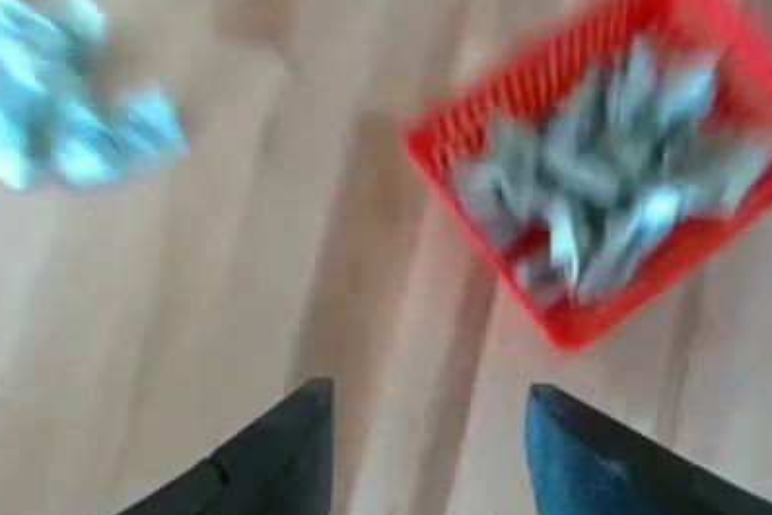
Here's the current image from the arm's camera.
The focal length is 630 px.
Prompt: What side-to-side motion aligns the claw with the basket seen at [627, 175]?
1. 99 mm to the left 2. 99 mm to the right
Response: 2

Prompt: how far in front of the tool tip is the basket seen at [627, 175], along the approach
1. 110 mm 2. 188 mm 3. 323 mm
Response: 2

